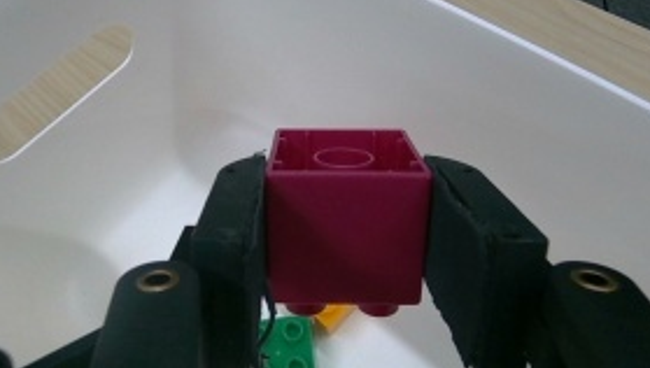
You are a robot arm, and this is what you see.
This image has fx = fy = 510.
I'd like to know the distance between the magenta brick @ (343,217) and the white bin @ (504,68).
Somewhere around 0.097 metres.

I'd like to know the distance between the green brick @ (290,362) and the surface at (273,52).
Somewhere around 0.145 metres.

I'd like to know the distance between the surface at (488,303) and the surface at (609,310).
Somewhere around 0.016 metres.

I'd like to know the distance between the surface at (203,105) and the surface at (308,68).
Somewhere around 0.084 metres.

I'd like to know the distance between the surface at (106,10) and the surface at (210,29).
Somewhere around 0.052 metres.

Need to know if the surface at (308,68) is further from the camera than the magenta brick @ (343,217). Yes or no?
yes

